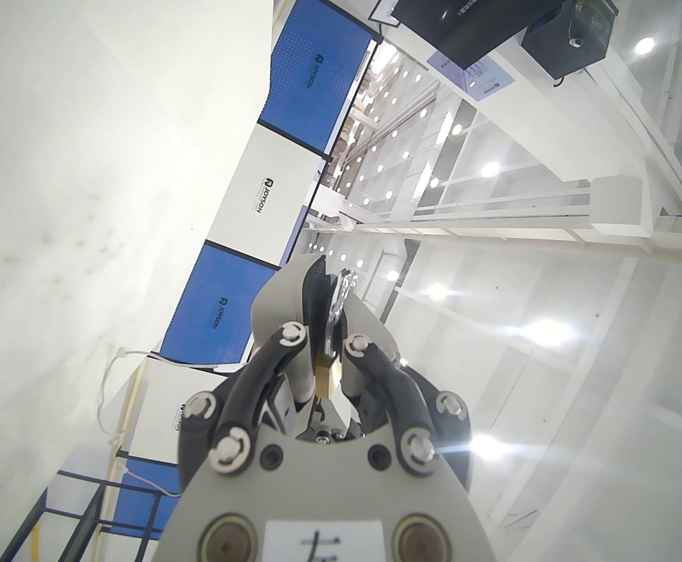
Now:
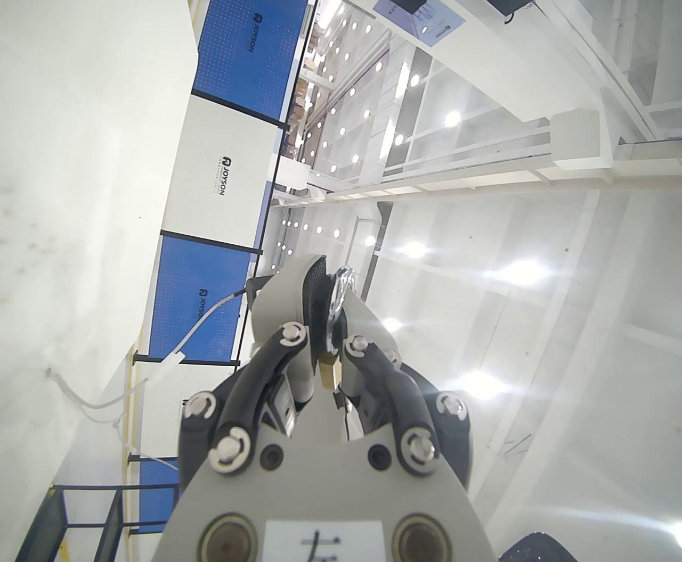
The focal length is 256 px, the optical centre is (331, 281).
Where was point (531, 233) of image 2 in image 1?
[561, 293]
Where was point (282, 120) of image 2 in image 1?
[327, 152]
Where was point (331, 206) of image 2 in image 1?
[358, 237]
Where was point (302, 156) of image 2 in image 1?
[338, 186]
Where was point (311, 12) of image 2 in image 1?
[369, 58]
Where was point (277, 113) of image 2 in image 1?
[323, 145]
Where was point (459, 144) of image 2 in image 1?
[494, 194]
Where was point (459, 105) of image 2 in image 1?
[498, 158]
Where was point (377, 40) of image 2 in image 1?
[425, 89]
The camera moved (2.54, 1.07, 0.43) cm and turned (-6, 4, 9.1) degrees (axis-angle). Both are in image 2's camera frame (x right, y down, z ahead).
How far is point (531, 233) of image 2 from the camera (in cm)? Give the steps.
Same point in image 1: (561, 293)
Lens distortion: too large to triangulate
Estimated depth ≈ 605.5 cm
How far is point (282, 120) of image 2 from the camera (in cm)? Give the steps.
Same point in image 1: (327, 152)
Lens distortion: small
With the camera's turn undone = (327, 152) rotated by (6, -4, -9.1) degrees = (284, 119)
Parallax in x = 284 − 282 = 2 px, too small to triangulate
Estimated depth ≈ 265.5 cm
